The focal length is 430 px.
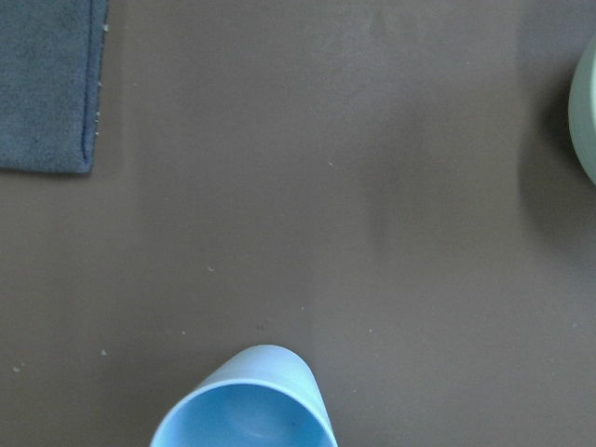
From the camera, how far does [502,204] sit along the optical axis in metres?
0.242

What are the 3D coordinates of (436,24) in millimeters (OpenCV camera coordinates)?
(77, -112, 243)

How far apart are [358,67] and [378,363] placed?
16.9cm

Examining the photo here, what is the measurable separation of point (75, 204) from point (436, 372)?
229 mm

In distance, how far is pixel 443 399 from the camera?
0.244 meters

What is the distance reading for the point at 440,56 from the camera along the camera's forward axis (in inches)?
9.57

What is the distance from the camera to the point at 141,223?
0.250 metres

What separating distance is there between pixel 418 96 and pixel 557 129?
3.13 inches

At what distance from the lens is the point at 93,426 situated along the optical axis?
0.251m

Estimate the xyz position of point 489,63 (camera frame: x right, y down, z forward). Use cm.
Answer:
(10.7, -8.9, 24.2)

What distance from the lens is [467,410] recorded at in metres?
0.243

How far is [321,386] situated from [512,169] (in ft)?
0.536

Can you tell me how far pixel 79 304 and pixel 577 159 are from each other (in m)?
0.296

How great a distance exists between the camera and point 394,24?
0.244m

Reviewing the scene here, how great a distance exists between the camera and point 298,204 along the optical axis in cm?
24.6

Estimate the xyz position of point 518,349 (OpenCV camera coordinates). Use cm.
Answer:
(12.3, 7.2, 24.2)

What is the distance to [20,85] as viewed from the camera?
24.2 centimetres

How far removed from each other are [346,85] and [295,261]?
105 millimetres
